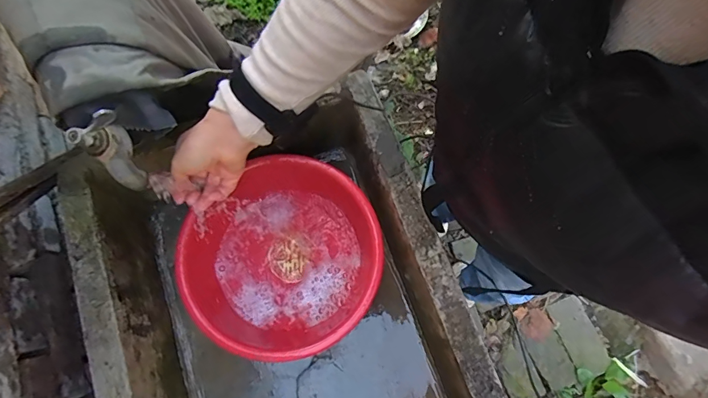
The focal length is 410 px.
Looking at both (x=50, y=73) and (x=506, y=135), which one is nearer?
(x=506, y=135)

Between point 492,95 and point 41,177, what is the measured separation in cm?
70.2

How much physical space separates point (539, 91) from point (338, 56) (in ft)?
0.759

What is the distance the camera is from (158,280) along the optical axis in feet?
2.521

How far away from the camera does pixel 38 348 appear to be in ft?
2.009

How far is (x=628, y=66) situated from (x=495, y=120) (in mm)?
71

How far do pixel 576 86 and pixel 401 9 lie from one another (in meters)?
0.215

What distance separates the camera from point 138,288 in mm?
686

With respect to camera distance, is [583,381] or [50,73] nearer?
[50,73]

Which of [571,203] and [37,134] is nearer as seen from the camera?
[571,203]

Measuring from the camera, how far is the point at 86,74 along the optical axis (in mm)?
363

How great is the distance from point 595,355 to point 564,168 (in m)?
1.313

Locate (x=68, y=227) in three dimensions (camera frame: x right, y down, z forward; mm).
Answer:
(-425, 43, 611)

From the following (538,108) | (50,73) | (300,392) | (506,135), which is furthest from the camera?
(300,392)

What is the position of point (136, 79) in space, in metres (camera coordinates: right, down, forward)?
(-0.204, -0.112, 0.384)

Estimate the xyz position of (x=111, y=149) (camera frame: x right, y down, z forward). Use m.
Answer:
(-0.225, -0.046, 0.381)

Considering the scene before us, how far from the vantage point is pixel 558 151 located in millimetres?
192

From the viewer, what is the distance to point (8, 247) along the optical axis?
61.7 centimetres

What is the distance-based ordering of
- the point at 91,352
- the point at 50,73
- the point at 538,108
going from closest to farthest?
the point at 538,108 → the point at 50,73 → the point at 91,352

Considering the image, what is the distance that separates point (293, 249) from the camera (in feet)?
2.647

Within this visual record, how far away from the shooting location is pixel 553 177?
0.199 m

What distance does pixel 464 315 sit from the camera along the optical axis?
59.7 cm

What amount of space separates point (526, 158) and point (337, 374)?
2.206 feet
